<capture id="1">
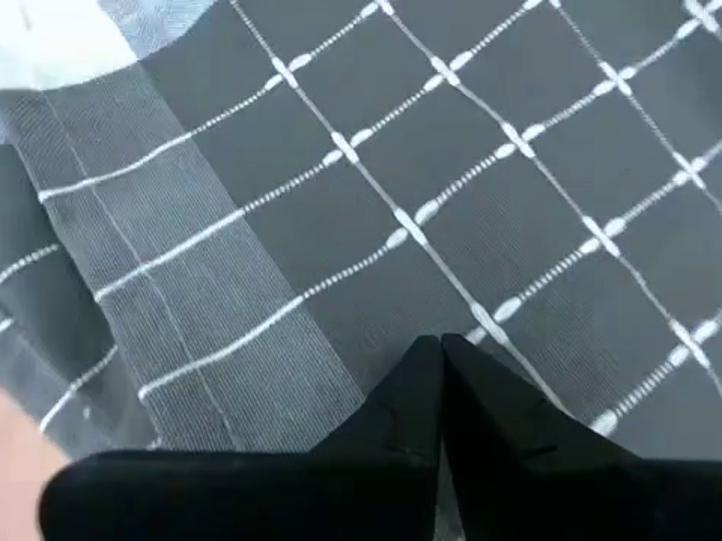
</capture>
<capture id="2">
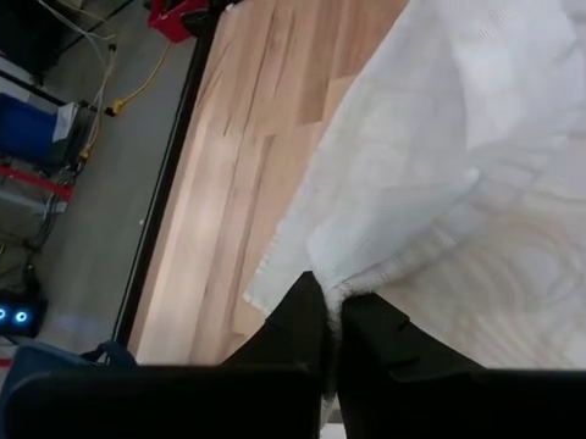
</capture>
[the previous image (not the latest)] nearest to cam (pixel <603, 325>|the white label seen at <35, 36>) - Pixel <603, 325>
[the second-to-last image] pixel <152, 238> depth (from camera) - 13 cm
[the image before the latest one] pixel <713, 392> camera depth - 11 cm
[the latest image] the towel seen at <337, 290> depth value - 9 cm
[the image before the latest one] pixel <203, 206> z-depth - 13 cm
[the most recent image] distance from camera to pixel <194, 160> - 59 cm
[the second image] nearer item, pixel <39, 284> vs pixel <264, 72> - Pixel <264, 72>
